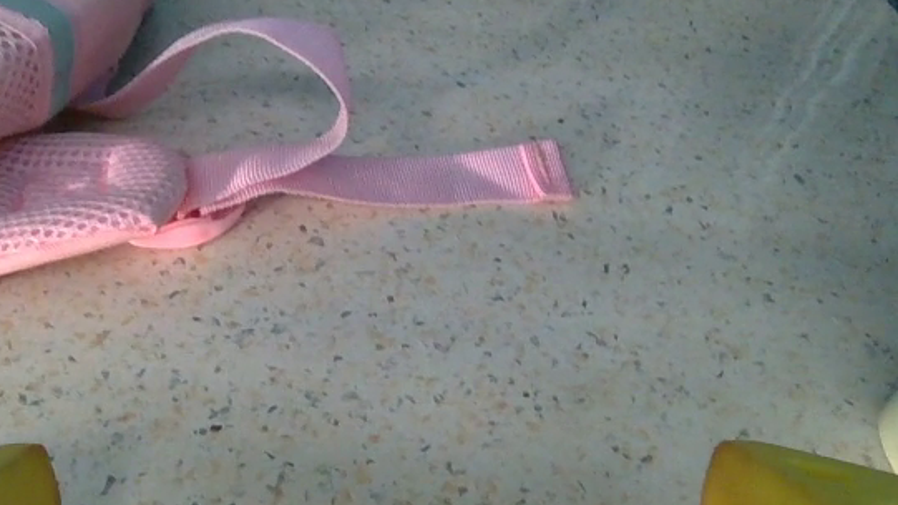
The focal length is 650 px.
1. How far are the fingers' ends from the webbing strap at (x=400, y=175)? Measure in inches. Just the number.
5.9
